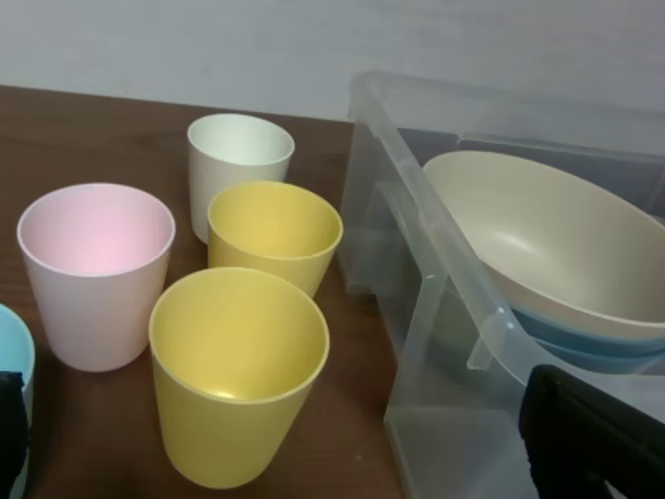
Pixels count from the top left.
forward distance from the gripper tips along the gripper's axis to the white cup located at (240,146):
0.301 m.
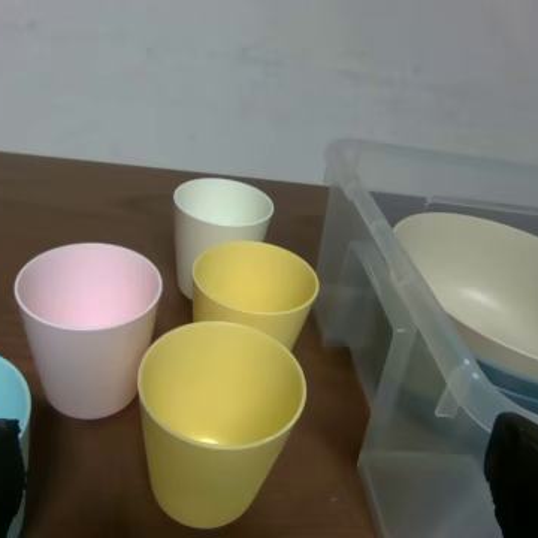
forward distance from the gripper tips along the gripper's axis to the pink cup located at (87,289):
0.189 m.
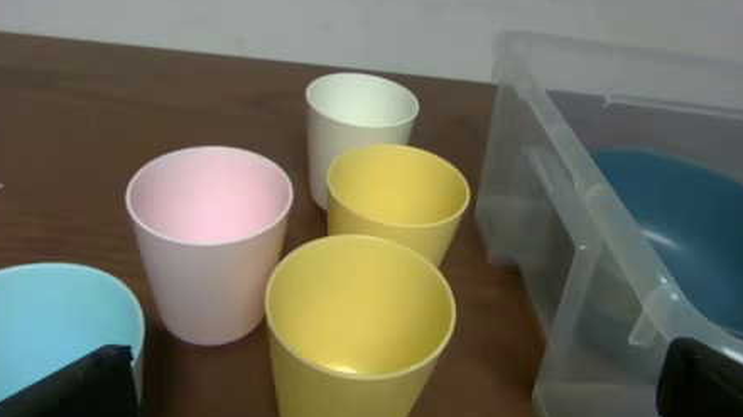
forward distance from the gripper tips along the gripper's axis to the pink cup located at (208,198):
0.189 m.
